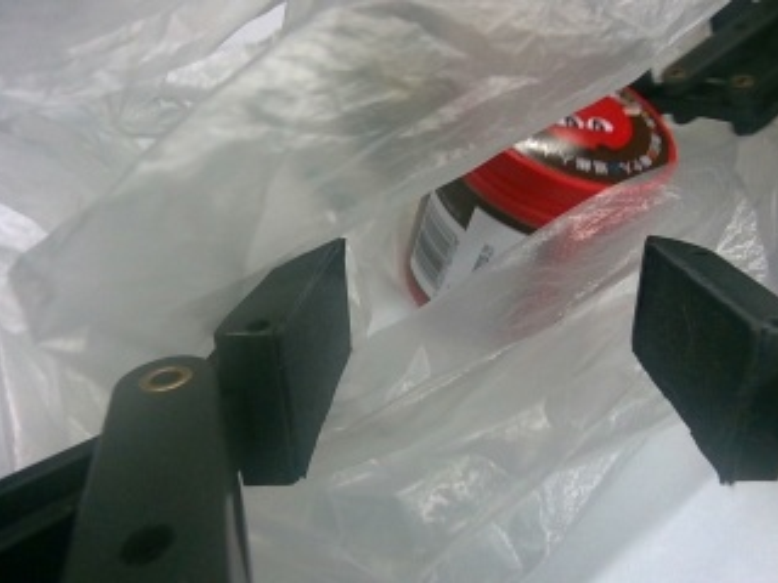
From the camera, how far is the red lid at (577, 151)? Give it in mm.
Looks like 134 mm.
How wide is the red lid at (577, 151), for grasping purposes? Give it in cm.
Roughly 2.1 cm.
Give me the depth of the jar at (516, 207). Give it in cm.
Somewhere near 13.8 cm.
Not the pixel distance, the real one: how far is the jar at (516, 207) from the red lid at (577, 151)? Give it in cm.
2.1 cm or so.
